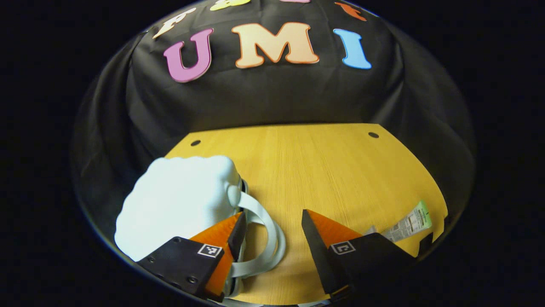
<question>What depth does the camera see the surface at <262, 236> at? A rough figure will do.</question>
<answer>23 cm</answer>
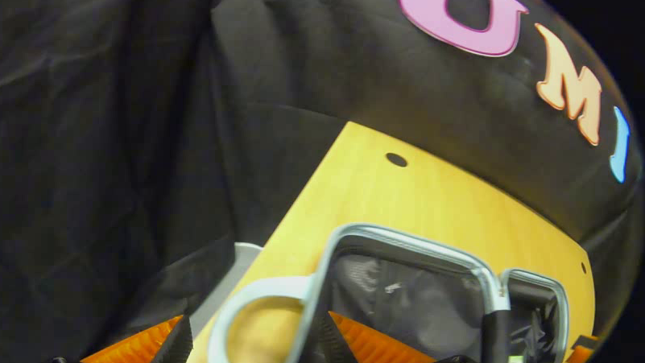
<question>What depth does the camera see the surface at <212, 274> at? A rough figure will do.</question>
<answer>78 cm</answer>
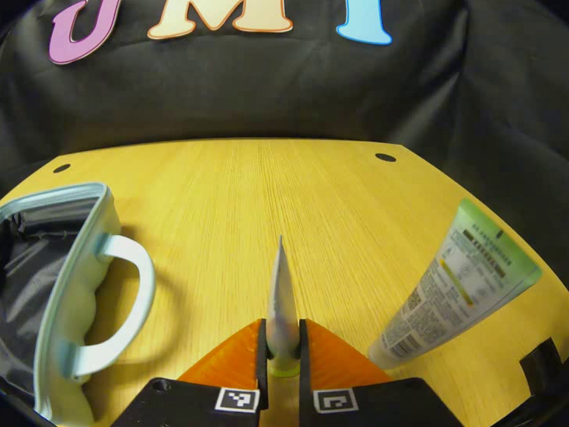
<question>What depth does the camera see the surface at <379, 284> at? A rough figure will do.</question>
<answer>23 cm</answer>
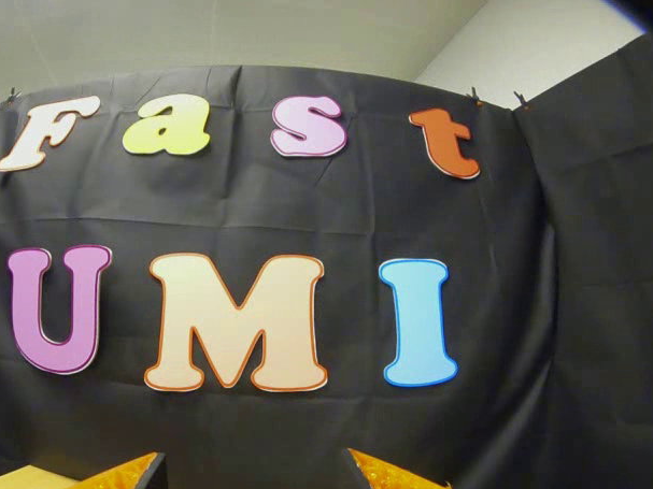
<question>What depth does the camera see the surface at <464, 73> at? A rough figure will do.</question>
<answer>170 cm</answer>
